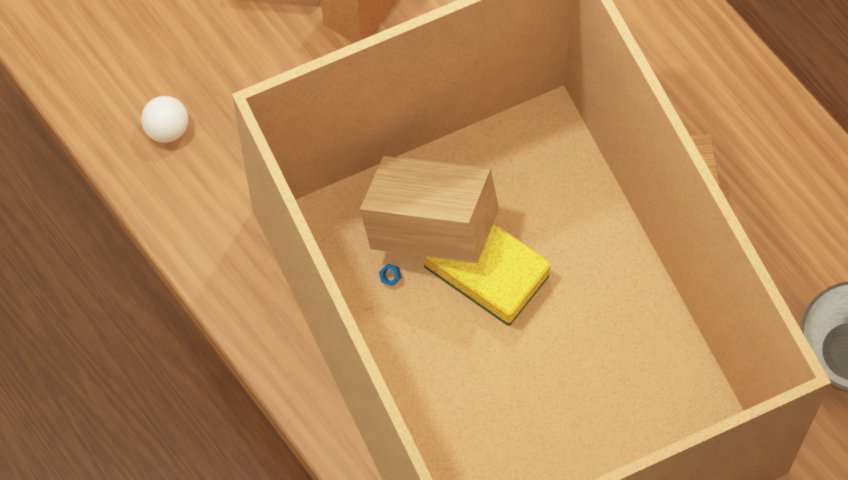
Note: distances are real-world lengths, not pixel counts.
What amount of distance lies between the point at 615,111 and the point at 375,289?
25.0 centimetres

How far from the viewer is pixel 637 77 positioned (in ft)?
5.900

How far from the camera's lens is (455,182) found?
189.6cm

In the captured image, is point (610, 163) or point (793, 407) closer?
point (793, 407)

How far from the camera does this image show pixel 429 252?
190.7cm

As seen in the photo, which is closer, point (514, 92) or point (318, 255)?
point (318, 255)

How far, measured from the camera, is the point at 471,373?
1.915 m

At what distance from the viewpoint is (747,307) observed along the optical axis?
1.773 m

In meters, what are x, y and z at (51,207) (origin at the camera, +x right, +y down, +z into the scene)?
(-0.464, -0.040, 2.889)

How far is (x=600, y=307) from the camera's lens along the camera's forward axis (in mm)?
1938

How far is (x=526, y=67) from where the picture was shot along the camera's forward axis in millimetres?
1952

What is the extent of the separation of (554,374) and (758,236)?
216mm

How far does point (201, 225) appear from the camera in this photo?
1.971 meters

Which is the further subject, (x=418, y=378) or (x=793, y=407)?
(x=418, y=378)

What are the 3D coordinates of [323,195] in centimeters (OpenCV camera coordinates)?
(-8.6, -3.8, 197.9)

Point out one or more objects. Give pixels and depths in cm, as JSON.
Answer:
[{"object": "nut", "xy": [385, 278], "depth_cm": 194.2}, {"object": "ball", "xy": [164, 119], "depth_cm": 196.9}]

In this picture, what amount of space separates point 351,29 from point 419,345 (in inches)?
11.50

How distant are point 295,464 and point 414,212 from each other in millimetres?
934
